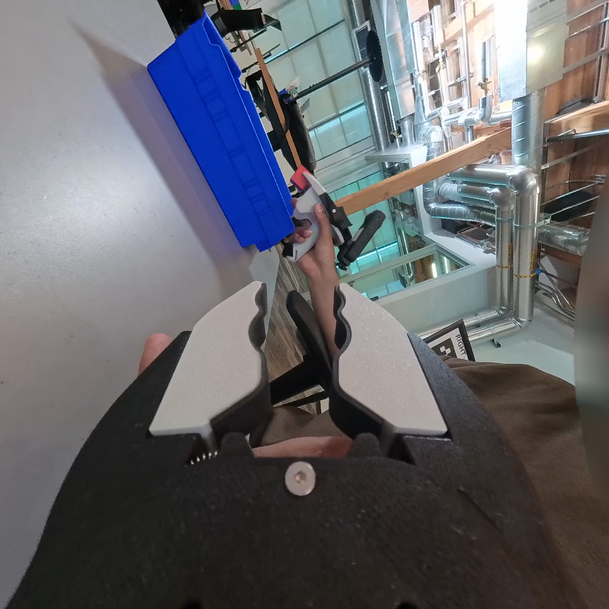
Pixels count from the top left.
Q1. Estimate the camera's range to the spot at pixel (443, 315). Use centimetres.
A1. About 331.3 centimetres

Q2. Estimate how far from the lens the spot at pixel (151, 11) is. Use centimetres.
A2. About 43.5 centimetres

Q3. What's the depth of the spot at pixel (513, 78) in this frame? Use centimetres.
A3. About 202.6 centimetres

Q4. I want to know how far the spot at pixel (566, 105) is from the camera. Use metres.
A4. About 2.425 metres

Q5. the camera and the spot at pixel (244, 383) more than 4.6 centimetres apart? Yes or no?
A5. Yes

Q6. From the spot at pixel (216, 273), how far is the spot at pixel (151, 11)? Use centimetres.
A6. About 49.5 centimetres

